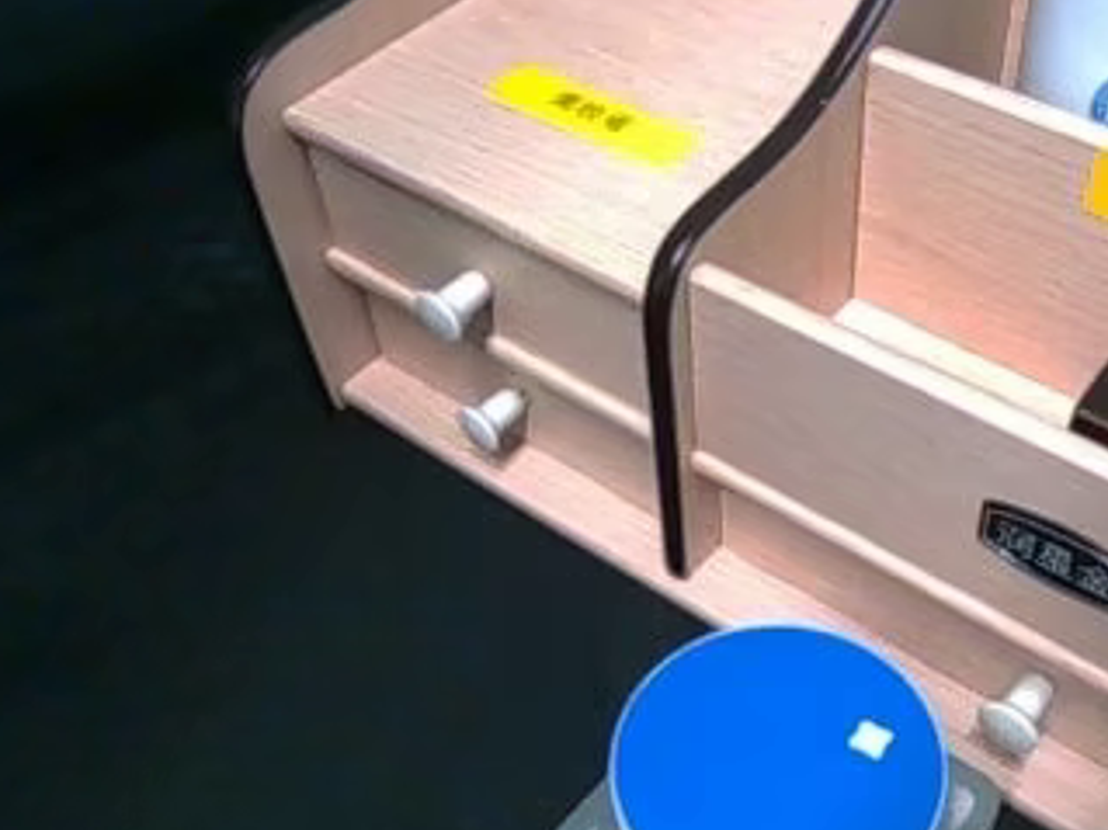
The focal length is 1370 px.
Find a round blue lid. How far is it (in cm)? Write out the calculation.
Position in the image: (779, 755)
Edges: (613, 772), (943, 772)
Span in pixels = 943 − 613 = 330 px
True span ≈ 5.2 cm
Depth = focal length × true span / span in pixels = 1370 × 5.2 / 330 = 21.6 cm
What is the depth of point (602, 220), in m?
0.263
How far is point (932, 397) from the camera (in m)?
0.221
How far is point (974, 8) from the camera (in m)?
0.284
